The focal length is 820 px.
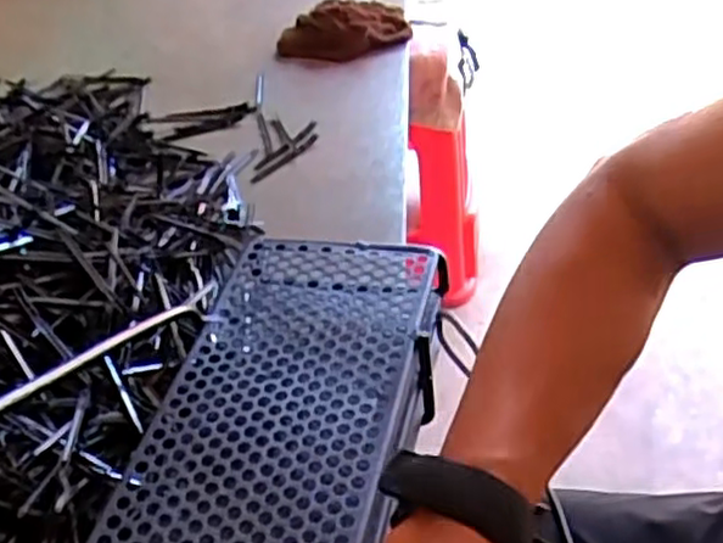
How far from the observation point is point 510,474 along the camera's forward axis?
331 mm

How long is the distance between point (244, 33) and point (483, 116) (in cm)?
46.9

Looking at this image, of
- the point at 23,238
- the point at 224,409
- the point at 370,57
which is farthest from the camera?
the point at 370,57

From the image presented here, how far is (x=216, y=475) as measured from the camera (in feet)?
1.48

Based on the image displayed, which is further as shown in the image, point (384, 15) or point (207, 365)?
point (384, 15)

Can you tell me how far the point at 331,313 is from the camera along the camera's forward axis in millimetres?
534

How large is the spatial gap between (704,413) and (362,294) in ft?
2.96

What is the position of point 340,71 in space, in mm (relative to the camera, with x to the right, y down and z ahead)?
(-24, -225, 929)

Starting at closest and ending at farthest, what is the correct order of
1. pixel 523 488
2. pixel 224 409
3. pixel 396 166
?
pixel 523 488
pixel 224 409
pixel 396 166

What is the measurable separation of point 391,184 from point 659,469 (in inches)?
26.71

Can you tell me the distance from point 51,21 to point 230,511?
76.0cm

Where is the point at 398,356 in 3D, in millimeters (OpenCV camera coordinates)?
(23, 52, 504)

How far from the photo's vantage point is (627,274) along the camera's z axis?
0.37 metres

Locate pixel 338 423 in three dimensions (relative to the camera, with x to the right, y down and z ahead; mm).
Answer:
(-13, 87, 472)

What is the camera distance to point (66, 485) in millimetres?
495

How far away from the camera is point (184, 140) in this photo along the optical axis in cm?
83.9

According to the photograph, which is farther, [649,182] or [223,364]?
[223,364]

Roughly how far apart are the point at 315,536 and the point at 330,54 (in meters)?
0.64

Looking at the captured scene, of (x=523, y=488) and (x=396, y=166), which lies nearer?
(x=523, y=488)

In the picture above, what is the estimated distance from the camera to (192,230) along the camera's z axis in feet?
2.24

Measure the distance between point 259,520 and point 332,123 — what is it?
500 millimetres

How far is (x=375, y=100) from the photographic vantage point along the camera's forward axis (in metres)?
0.88

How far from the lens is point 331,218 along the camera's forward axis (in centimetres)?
75.3
